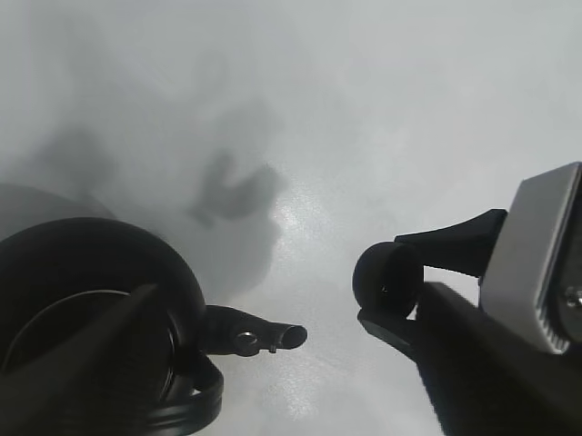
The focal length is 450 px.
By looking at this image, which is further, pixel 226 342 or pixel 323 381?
pixel 323 381

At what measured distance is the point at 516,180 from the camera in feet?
1.52

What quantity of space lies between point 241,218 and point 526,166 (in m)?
0.31

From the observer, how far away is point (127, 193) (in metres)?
0.30

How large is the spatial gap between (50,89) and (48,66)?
0.01 m

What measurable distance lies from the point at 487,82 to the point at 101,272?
40.2cm

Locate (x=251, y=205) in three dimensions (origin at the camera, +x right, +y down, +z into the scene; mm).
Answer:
(-29, 6, 344)

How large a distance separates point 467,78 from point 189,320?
1.162ft

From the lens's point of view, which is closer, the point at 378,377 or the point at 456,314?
the point at 456,314

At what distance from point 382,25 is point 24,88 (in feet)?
0.97

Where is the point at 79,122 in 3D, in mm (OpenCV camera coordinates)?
(-133, -48, 287)

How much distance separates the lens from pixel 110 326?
9.2 cm

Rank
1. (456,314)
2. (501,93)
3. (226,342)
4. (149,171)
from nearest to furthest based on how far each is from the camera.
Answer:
(456,314), (226,342), (149,171), (501,93)

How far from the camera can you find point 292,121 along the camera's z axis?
364 millimetres

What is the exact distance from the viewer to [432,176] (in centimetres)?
42.2

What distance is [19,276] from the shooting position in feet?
0.69

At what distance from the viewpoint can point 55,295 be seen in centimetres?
21.2

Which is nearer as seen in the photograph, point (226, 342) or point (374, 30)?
point (226, 342)

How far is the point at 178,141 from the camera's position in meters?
0.32

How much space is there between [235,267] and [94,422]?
25.8 cm

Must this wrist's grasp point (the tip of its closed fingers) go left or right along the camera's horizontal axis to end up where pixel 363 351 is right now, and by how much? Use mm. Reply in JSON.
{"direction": "right", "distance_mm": 64}

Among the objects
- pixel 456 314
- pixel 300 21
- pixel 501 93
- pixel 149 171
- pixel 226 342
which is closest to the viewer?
pixel 456 314

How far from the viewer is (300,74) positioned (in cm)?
37.0

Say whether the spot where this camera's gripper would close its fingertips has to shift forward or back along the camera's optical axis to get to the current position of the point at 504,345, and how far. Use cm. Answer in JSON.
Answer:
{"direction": "back", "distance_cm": 3.5}

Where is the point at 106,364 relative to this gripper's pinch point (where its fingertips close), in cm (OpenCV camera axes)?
(-3.4, -0.1, -3.7)

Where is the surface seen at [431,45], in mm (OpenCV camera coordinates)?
(135, -145, 428)

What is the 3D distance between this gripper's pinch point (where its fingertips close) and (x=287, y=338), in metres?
0.17
